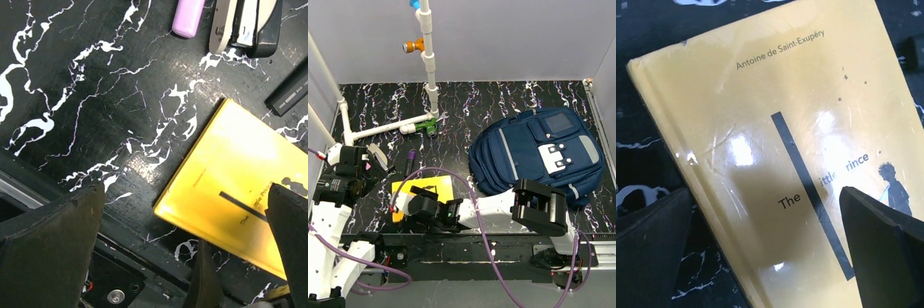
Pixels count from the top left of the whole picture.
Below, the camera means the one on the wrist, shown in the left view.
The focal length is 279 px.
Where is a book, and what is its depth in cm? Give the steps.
Pixel: (243, 173)
Endpoints: (222, 248), (292, 143)
Size in pixels = sqrt((292 - 222)^2 + (248 - 143)^2) = 126 px
Physical size: about 14.8 cm
Distance from the camera = focal length * physical size / size in pixels = 279 * 14.8 / 126 = 32.8 cm
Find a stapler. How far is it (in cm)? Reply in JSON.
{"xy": [247, 22], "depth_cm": 26.3}
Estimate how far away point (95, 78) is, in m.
0.273
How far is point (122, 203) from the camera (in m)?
0.311
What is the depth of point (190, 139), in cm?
30.7
